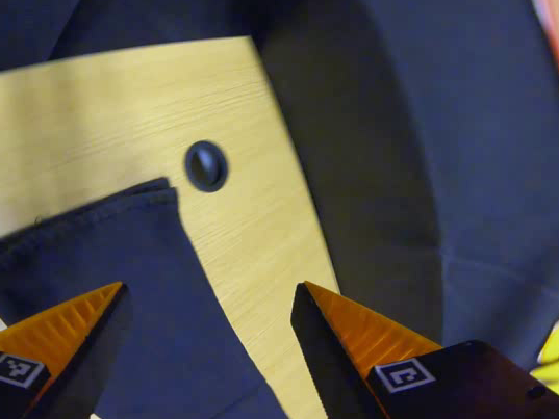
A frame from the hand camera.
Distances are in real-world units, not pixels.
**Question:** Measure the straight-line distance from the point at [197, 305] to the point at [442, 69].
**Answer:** approximately 336 millimetres

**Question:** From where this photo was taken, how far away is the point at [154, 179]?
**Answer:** approximately 280 millimetres

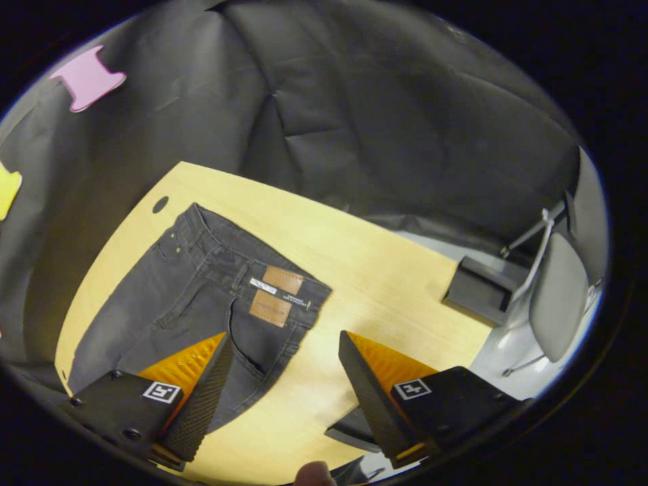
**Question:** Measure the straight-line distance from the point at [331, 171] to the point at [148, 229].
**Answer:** approximately 688 millimetres

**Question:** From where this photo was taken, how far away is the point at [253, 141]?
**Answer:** approximately 611 millimetres

